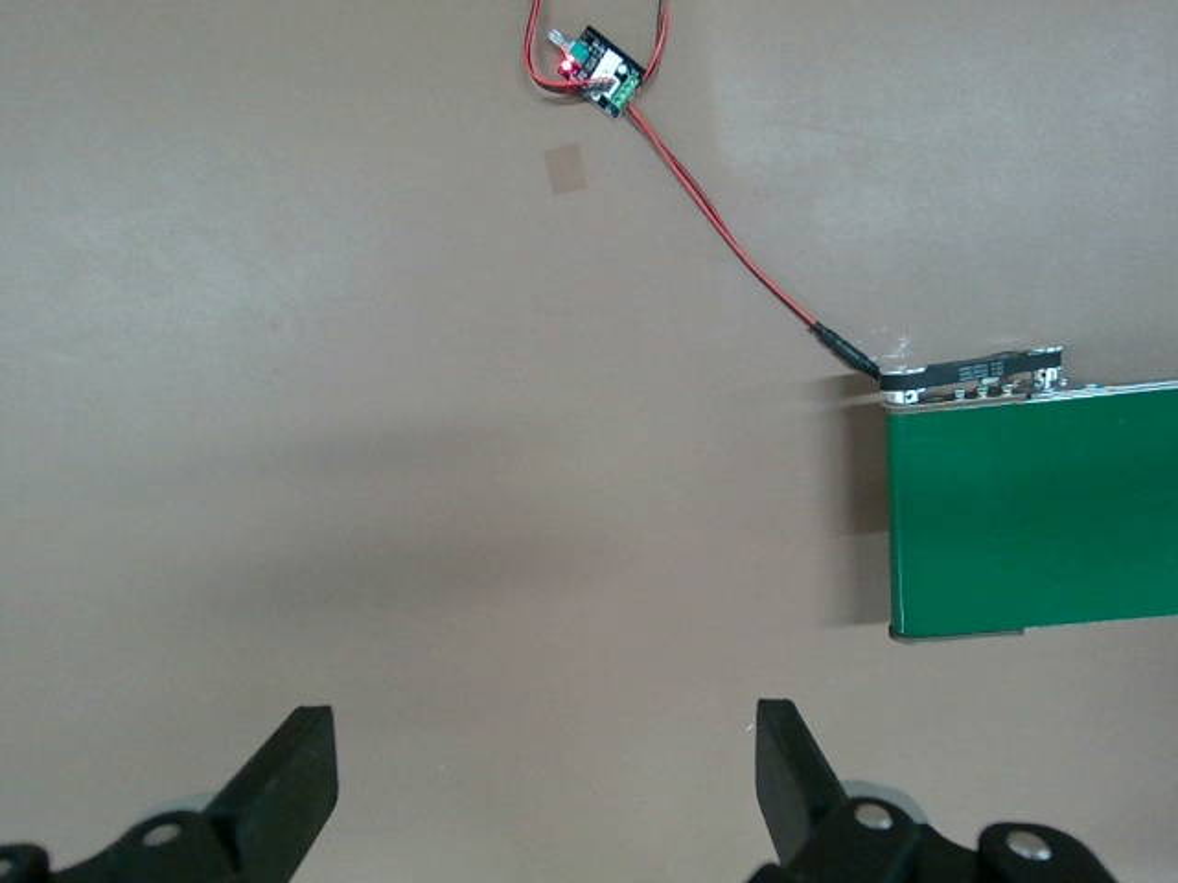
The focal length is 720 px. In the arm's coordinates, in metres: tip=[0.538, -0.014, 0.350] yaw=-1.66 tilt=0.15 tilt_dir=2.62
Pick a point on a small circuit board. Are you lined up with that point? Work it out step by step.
Small circuit board: pixel (591, 59)
Spot straight below the gripper: (610, 426)
Offset right in the image ≈ -0.009 m
Offset up in the image ≈ 0.241 m
Image right, in the arm's axes = (cos(yaw), sin(yaw)) = (cos(-1.66), sin(-1.66)) = (-0.089, -0.996)
Image up, in the arm's axes = (-sin(yaw), cos(yaw)) = (0.996, -0.089)
Move = offset right × image right + offset up × image up = -0.009 × (-0.089, -0.996) + 0.241 × (0.996, -0.089) = (0.241, -0.012) m
Target = tip + move = (0.538, -0.014) + (0.241, -0.012) = (0.779, -0.026) m
Distance to move = √(0.241² + (-0.012)²) = 0.241 m
Lined up (within 0.02 m)? 0.241 ≥ 0.02, so no
